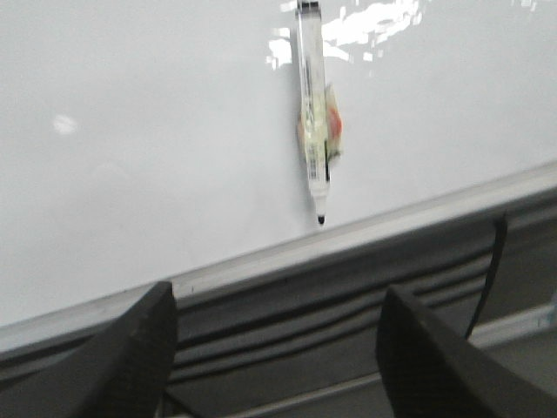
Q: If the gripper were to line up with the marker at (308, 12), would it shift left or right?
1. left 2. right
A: 2
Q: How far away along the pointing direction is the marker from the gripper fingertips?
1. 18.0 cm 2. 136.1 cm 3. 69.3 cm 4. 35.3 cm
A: 1
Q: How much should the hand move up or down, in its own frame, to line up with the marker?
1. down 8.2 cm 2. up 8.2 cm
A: 2
